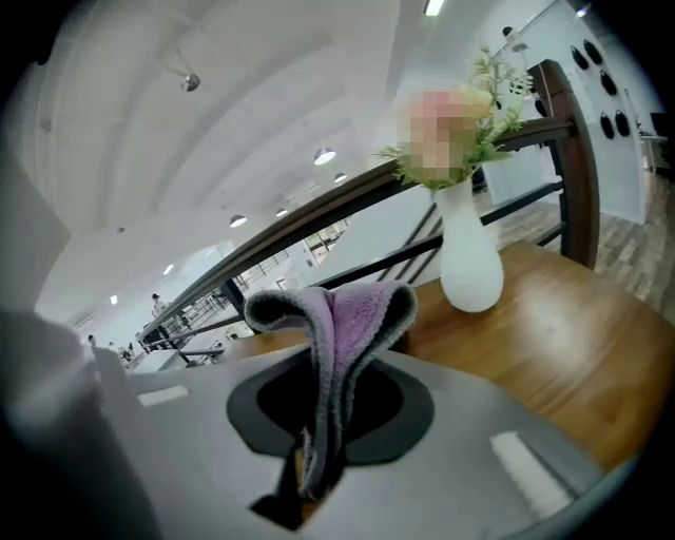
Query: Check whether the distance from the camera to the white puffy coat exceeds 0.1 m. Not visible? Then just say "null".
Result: null
